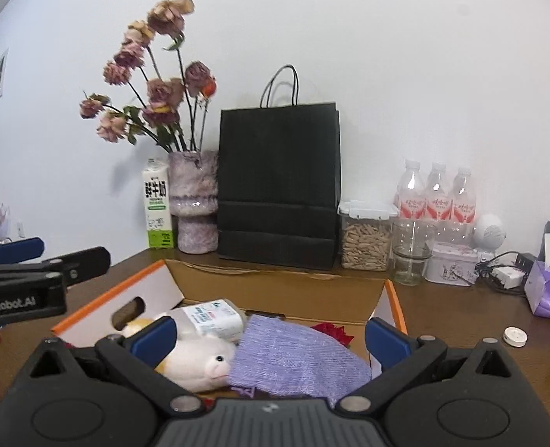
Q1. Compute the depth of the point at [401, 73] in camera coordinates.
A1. About 542 mm.

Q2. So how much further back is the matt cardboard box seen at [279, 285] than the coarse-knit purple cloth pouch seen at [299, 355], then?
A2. About 153 mm.

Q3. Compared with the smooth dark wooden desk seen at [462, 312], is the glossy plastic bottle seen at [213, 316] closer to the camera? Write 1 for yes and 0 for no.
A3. 1

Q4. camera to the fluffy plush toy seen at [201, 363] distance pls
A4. About 231 mm.

